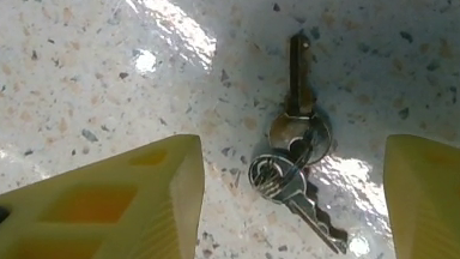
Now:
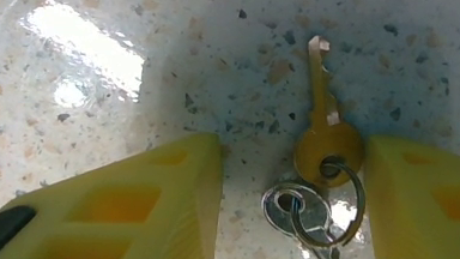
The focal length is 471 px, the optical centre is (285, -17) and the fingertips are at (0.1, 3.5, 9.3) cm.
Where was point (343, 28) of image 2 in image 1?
[363, 30]
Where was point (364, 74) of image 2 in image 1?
[378, 74]
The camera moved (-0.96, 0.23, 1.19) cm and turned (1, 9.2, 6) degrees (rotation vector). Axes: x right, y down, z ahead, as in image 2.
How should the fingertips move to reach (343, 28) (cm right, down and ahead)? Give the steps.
In image 1: (363, 30)
Lens distortion: small
Without the rotation = (363, 30) rotated by (-1, -9.2, -6) degrees = (292, 33)
Shift in x = 292 - 343 = -51 px
Pixels from centre = 292 - 285 = 7 px
Depth = (focal length × move right - pixels from centre × move ahead) / shift = (471 × (-0.96) - 7 × 1.19) / (-51) = (-452.16 - 8.33) / (-51) = -460.49 / (-51) = 9.0 cm
Right of the camera = (x - centre x) × depth / focal length = (343 - 285) × 9.0 / 471 = 1.1 cm
Down from the camera = (y - centre y) × depth / focal length = (28 - (-17)) × 9.0 / 471 = 0.9 cm
Offset = (right, down, depth) - fingertips = (1.1, 0.9, 9.0) - (0.1, 3.5, 9.3) = (1.0, -2.6, -0.3) cm
If I closed now, would that point be between the fingertips? no
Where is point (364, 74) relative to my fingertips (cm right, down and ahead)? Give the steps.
In image 1: (378, 74)
Lens distortion: small
Without the rotation = (378, 74) rotated by (-1, -9.2, -6) degrees = (311, 75)
Shift in x = 311 - 364 = -53 px
Pixels from centre = 311 - 285 = 26 px
Depth = (focal length × move right - pixels from centre × move ahead) / shift = (471 × (-0.96) - 26 × 1.19) / (-53) = (-452.16 - 30.94) / (-53) = -483.1 / (-53) = 9.1 cm
Right of the camera = (x - centre x) × depth / focal length = (364 - 285) × 9.1 / 471 = 1.5 cm
Down from the camera = (y - centre y) × depth / focal length = (74 - (-17)) × 9.1 / 471 = 1.8 cm
Offset = (right, down, depth) - fingertips = (1.5, 1.8, 9.1) - (0.1, 3.5, 9.3) = (1.4, -1.7, -0.2) cm
If I closed now, would that point be between the fingertips? maybe
